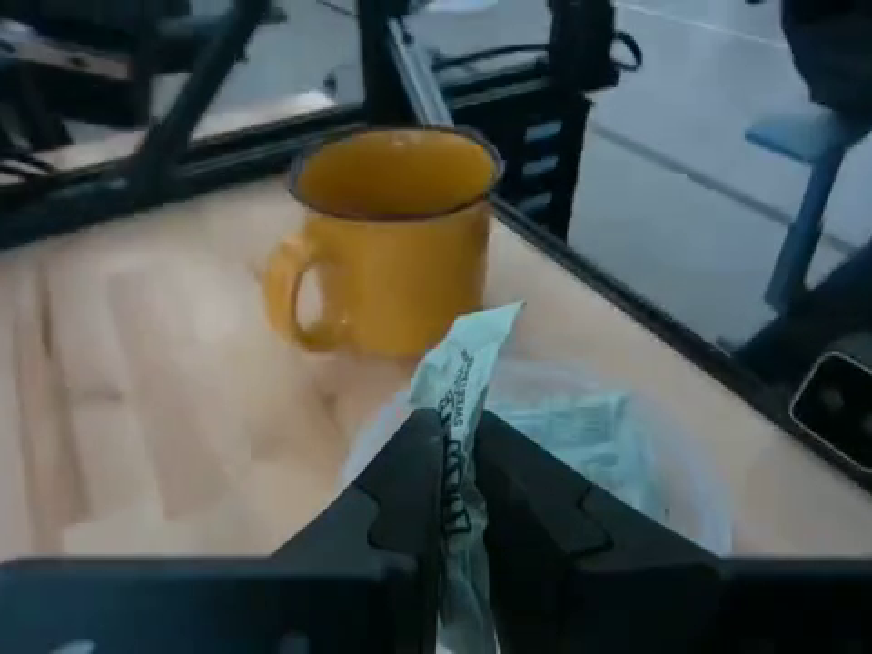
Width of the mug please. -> Somewhere near 95 mm.
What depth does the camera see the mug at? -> 346 mm.
